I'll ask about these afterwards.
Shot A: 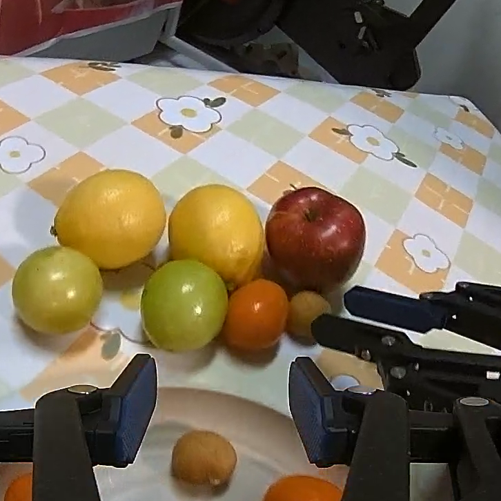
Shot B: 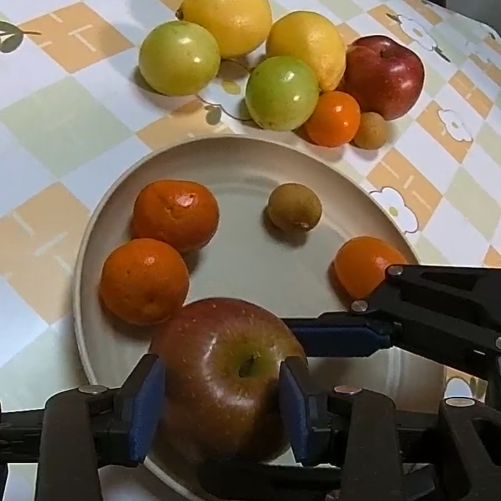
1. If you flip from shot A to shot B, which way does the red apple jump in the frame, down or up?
up
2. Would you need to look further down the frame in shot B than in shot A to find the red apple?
no
